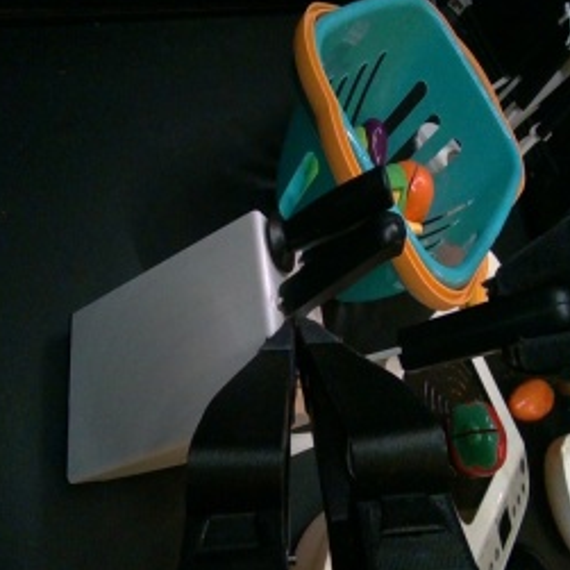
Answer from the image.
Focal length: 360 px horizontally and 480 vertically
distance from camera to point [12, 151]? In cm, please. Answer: 32.7 centimeters
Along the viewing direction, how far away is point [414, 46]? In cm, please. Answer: 45.2 centimeters
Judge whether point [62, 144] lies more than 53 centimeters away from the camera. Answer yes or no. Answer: no
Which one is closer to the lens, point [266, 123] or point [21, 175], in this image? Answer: point [21, 175]
